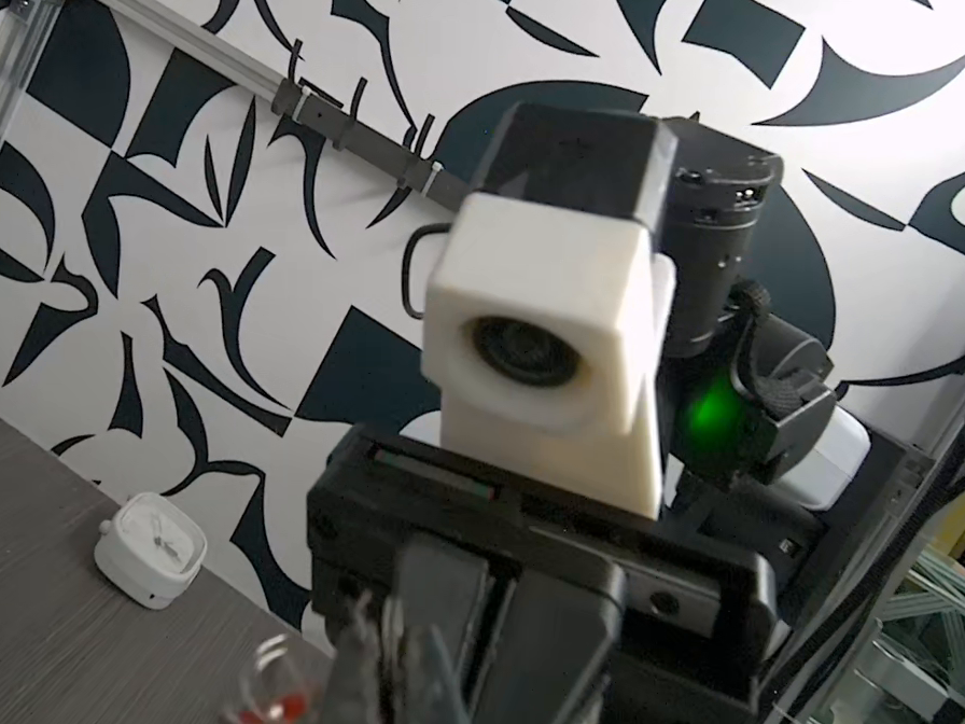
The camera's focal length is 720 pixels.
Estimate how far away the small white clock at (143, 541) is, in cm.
64.8
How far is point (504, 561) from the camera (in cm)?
15.1
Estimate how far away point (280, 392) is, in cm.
80.3
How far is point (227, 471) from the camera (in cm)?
81.9
